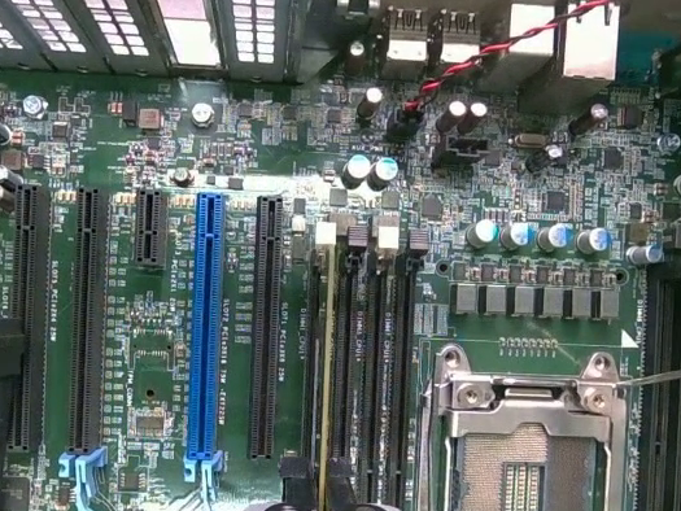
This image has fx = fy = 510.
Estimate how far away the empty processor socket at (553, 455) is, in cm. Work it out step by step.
Real size ≈ 7.3 cm
Endpoints: (434, 444), (626, 463)
Size in the image = √((626 − 434)² + (463 − 444)²) = 193 px
Depth = focal length × real size / size in the image = 510 × 7.3 / 193 = 19.3 cm
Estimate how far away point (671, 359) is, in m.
0.186
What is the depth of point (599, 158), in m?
0.187
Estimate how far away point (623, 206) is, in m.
0.187
